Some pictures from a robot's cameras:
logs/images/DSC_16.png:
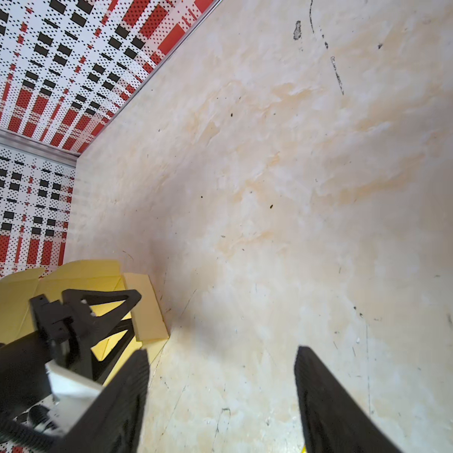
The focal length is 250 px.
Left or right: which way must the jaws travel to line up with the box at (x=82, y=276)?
left
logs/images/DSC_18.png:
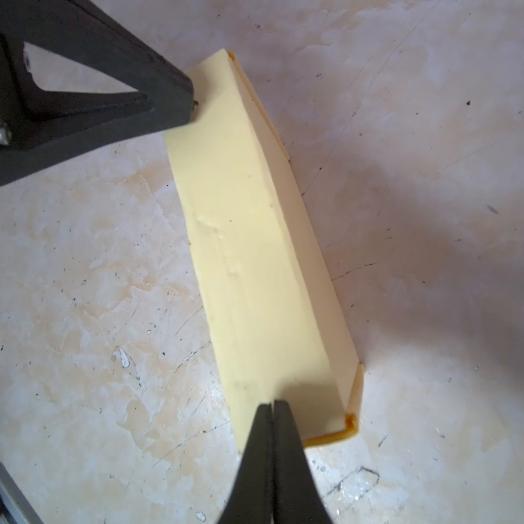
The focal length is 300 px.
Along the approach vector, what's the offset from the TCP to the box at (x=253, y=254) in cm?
3.7
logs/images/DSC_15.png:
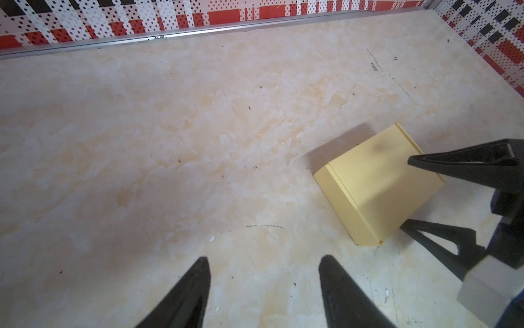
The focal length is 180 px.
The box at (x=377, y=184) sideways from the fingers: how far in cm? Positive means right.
14.4
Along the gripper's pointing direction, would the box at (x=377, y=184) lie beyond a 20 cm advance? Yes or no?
no
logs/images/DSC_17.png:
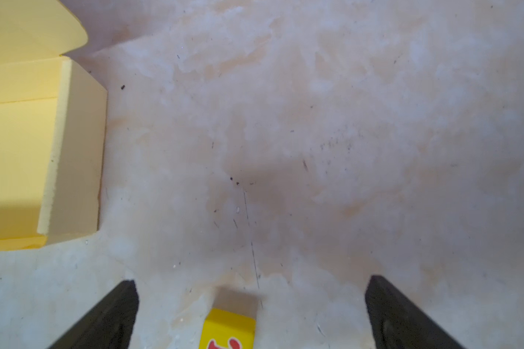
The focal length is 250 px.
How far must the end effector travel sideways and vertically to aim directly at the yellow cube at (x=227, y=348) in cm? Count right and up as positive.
[-1.1, -5.9]
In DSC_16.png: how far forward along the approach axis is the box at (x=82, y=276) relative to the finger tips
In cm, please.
19.6
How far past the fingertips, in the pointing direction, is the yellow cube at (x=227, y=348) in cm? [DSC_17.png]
1.4
